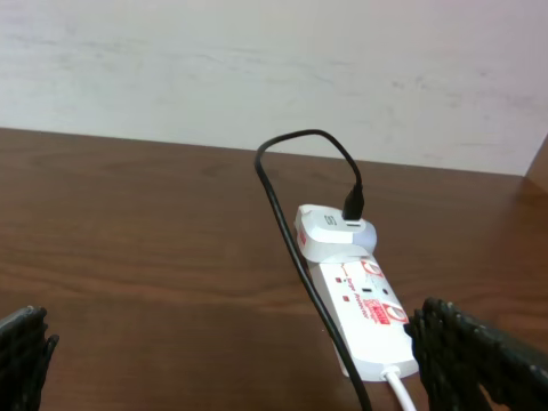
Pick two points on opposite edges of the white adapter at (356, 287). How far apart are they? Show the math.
True size ~ 15.9 cm
Edges: (324, 206), (392, 376)
Apparent size = sqrt((392 - 324)**2 + (376 - 206)**2) = 183 px
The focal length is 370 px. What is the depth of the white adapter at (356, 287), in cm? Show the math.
Distance from the camera = focal length * true size / apparent size = 370 * 15.9 / 183 = 32.1 cm
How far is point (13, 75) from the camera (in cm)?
55.0
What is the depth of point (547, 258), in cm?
44.8
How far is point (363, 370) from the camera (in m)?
0.270
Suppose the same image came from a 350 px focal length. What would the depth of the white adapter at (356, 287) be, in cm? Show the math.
Distance from the camera = focal length * true size / apparent size = 350 * 15.9 / 183 = 30.4 cm
